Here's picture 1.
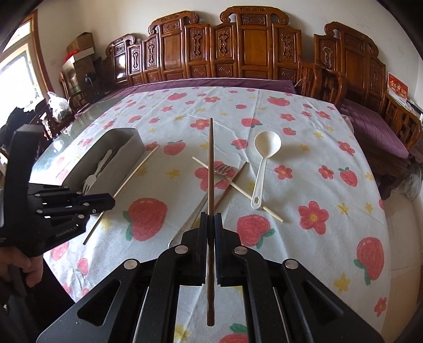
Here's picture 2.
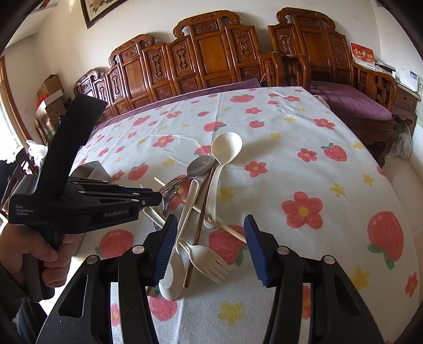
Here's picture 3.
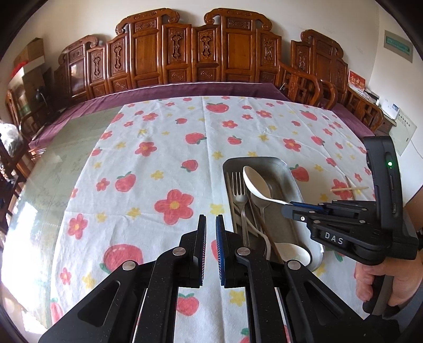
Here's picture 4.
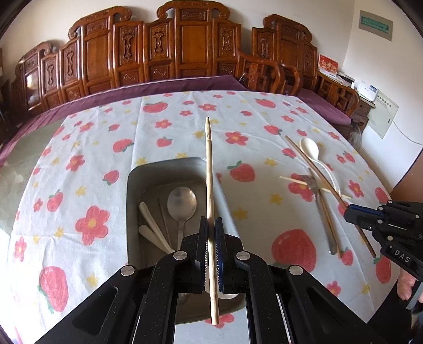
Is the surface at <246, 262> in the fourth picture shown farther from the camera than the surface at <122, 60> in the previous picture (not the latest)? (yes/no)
no
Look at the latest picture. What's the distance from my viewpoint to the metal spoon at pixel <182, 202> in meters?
0.235
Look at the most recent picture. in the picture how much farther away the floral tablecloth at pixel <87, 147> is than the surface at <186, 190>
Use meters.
0.096
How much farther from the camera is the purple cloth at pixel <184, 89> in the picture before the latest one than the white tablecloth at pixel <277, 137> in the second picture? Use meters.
0.643
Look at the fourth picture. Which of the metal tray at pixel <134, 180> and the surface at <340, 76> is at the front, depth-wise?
metal tray at pixel <134, 180>
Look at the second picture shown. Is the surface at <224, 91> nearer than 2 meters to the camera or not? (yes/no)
yes
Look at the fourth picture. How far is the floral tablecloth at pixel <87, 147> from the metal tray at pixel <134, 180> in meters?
0.239
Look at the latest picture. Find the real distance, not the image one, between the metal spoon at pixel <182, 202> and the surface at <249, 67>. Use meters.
1.035
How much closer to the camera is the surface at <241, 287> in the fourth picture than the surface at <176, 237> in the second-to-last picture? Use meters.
0.178
